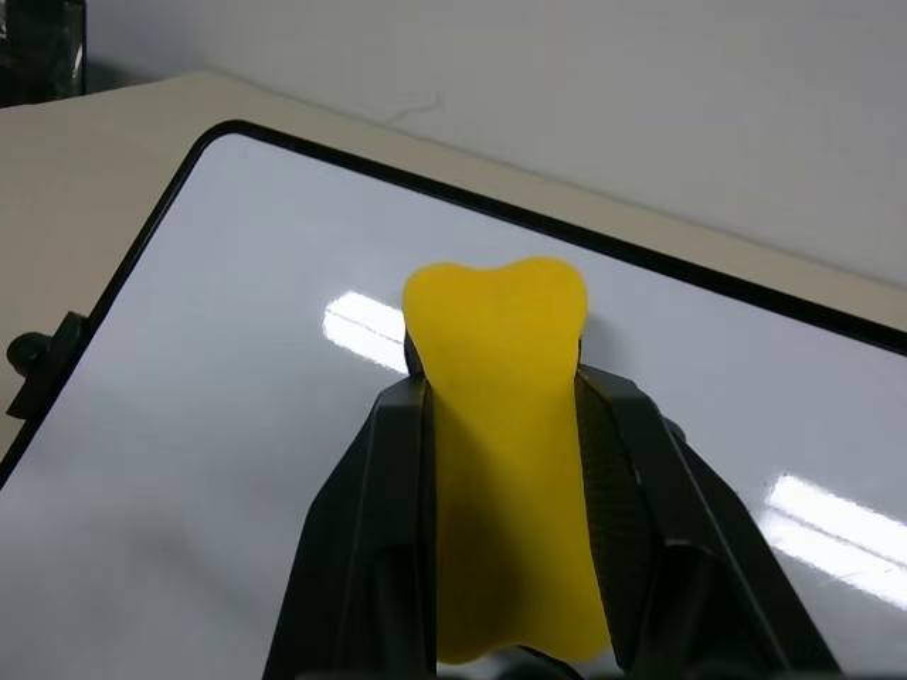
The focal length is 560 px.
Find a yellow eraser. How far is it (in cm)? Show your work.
Position in the image: (492, 332)
Opposite edges: (492, 269), (517, 643)
Size in the image = √((517 - 492)² + (643 - 269)²) = 375 px
True size ≈ 6.3 cm
Distance from the camera = focal length × true size / size in the image = 560 × 6.3 / 375 = 9.4 cm
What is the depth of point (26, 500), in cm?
15.4
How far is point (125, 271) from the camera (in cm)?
17.0
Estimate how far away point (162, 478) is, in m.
0.15
